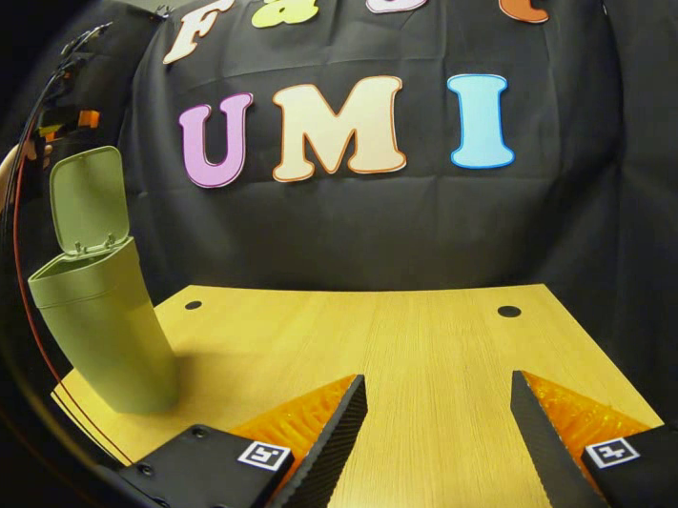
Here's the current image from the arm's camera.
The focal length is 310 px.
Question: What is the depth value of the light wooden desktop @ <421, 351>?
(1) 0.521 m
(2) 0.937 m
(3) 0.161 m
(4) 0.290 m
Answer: (1)

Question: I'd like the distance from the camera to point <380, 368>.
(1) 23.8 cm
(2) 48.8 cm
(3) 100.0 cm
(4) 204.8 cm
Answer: (2)

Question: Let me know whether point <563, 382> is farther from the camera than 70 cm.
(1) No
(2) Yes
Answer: (1)

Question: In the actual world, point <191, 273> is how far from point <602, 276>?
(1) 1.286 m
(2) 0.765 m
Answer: (1)

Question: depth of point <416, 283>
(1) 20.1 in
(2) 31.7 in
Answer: (2)

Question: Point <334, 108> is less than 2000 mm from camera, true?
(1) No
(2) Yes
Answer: (2)

